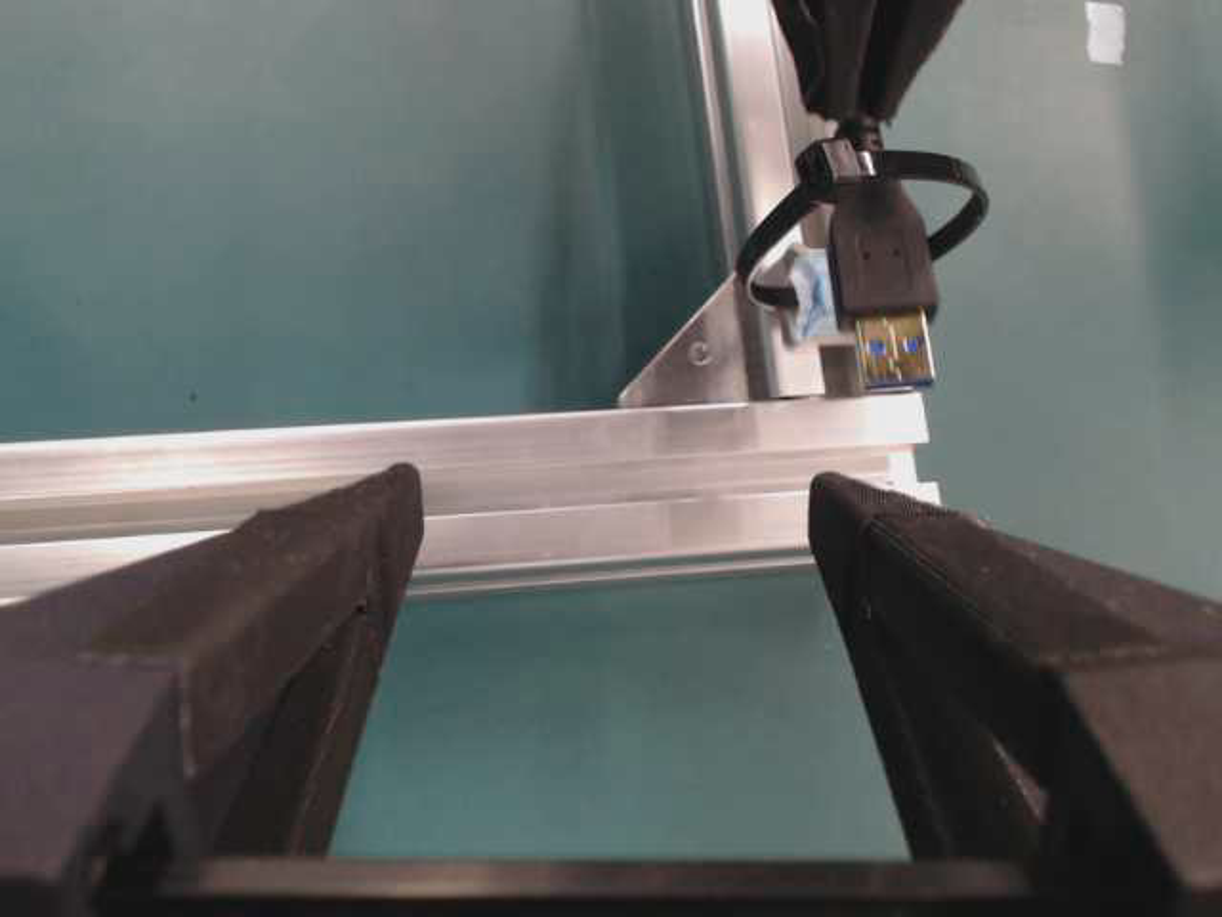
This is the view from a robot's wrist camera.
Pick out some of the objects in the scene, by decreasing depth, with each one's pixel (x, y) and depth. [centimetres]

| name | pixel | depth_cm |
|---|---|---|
| silver aluminum rail | [757, 117] | 25.3 |
| silver aluminum rail | [522, 501] | 22.7 |
| black USB connector | [884, 283] | 17.5 |

